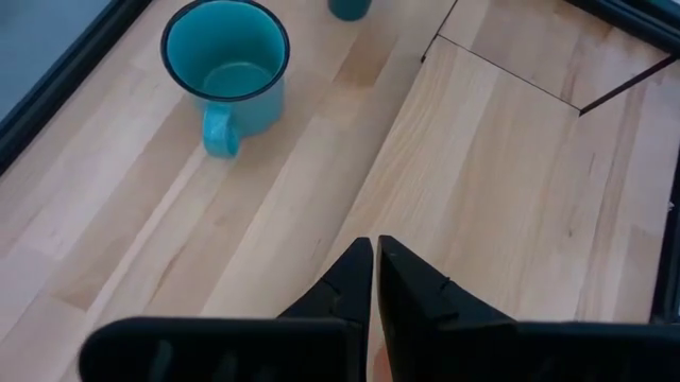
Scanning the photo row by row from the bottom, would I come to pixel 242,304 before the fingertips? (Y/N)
Y.

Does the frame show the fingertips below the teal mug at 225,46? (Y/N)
Y.

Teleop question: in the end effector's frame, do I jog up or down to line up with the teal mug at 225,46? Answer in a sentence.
In the end effector's frame, pointing straight at the teal mug at 225,46 requires the gripper to move up.

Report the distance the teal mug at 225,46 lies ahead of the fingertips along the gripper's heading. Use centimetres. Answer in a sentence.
Moving straight along its axis, the tool tip reaches the level of the teal mug at 225,46 after 30.9 centimetres.

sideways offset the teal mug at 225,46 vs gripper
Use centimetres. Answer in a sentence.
Relative to the jaws, the side-to-side position of the teal mug at 225,46 is 14.0 centimetres to the left.

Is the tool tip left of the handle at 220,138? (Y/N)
N.

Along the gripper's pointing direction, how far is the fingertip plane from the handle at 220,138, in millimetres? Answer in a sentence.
Along the gripper's pointing direction, the handle at 220,138 lies ahead of the fingertips by 220 millimetres.

